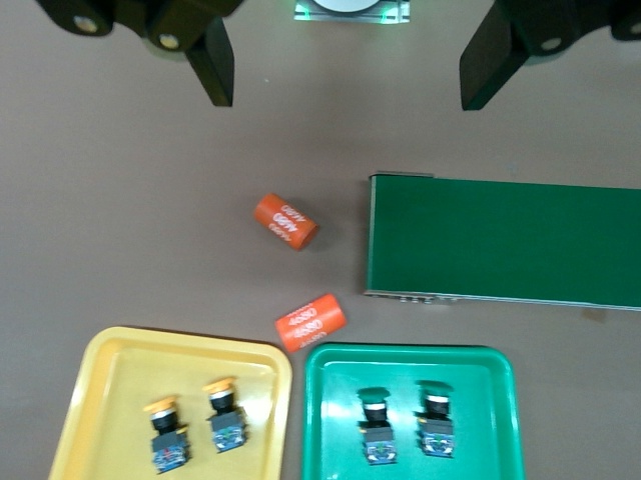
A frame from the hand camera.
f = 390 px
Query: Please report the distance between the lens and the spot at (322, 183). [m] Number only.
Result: 0.575
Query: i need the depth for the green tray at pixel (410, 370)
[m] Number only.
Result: 0.493
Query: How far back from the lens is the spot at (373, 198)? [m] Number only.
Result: 0.496
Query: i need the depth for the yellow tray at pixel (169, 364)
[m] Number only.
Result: 0.504
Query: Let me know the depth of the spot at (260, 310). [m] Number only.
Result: 0.524
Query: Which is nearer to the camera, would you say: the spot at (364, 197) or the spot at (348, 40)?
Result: spot at (364, 197)
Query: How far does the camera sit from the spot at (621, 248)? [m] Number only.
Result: 0.458
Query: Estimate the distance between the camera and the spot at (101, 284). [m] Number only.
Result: 0.539
